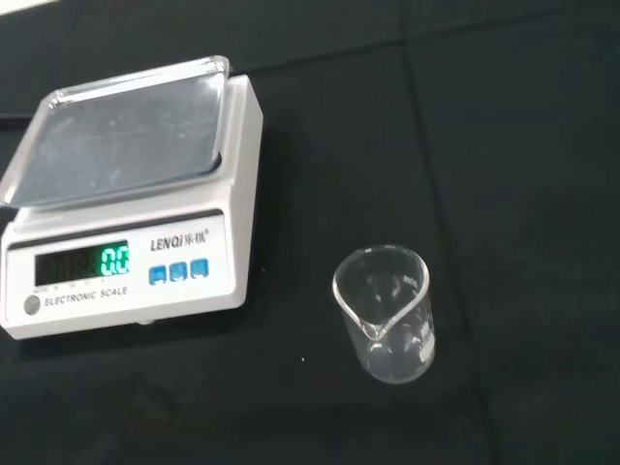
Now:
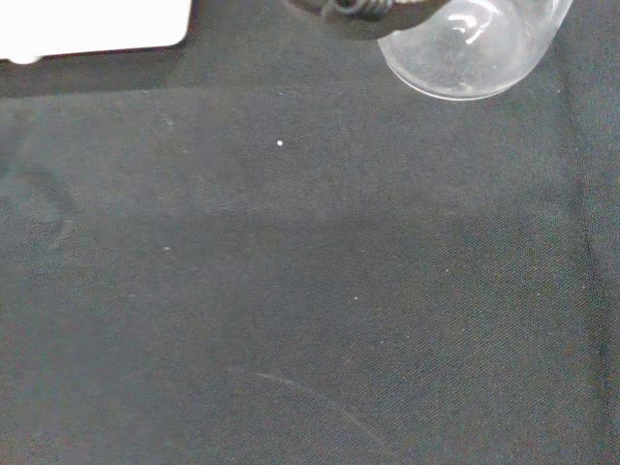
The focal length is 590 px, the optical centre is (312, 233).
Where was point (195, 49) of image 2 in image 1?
[249, 308]
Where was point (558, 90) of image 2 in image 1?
[460, 318]
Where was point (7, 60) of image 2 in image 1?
[136, 323]
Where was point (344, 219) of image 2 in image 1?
[343, 403]
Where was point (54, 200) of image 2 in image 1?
[168, 406]
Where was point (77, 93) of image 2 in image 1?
[180, 340]
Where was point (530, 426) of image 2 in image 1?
out of view
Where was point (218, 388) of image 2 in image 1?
out of view
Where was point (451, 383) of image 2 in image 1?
out of view
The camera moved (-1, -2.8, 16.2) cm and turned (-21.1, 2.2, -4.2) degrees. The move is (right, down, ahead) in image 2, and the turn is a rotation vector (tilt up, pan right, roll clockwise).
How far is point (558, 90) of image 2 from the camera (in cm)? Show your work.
In image 1: (460, 318)
Lens distortion: small
Without the rotation = (460, 318) rotated by (21.1, -2.2, 4.2) degrees = (439, 108)
Shift in x = 439 - 558 = -119 px
Pixels from centre = 439 - 312 = 127 px
Depth = (focal length · move right - pixels from centre · move ahead) / shift = (590 · (-1) - 127 · 16.2) / (-119) = (-590 - 2057.4) / (-119) = -2647.4 / (-119) = 22.2 cm
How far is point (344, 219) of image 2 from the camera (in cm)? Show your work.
In image 1: (343, 403)
Lens distortion: small
Without the rotation = (343, 403) rotated by (21.1, -2.2, 4.2) degrees = (315, 182)
Shift in y = 182 - 219 = -37 px
Pixels from centre = 182 - 233 = -51 px
Depth = (focal length · move down - pixels from centre · move ahead) / shift = (590 · (-2.8) - (-51) · 16.2) / (-37) = (-1652 - (-826.2)) / (-37) = -825.8 / (-37) = 22.3 cm
